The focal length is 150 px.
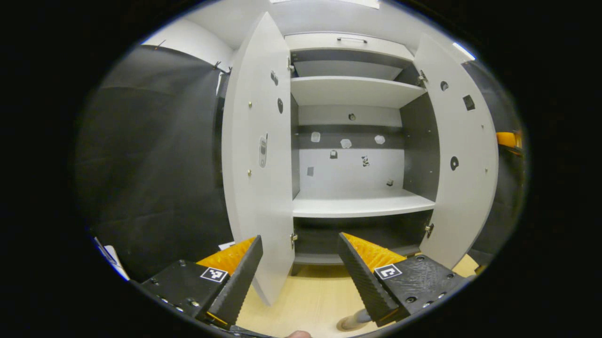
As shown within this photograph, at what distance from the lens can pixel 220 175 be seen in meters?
0.911

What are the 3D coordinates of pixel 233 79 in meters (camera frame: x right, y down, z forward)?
(-0.077, -0.121, 0.129)

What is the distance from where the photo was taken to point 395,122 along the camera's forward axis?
0.557m

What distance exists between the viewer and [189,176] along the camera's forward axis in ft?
2.316

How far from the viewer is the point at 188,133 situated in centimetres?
68.8

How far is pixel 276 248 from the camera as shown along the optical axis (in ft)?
0.805

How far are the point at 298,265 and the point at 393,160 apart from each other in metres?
0.610

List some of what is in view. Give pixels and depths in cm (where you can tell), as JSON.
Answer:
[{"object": "round coaster", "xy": [341, 326]}, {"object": "cabinet", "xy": [357, 141], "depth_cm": 59.5}, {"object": "shelves", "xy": [362, 205], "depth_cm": 40.1}, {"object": "light wooden table", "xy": [305, 305]}]

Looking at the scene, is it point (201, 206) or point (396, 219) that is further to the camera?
point (201, 206)

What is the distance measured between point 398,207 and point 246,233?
0.385 metres

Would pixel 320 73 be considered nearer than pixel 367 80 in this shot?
No

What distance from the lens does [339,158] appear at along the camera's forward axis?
2.019 feet

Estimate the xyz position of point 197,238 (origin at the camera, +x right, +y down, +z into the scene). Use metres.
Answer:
(-0.645, 0.477, 0.691)

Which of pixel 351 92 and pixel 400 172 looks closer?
pixel 351 92

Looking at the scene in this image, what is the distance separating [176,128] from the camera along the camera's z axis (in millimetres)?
611

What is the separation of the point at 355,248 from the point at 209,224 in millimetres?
985

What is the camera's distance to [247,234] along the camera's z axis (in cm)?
15.6

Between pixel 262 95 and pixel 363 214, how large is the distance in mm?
370
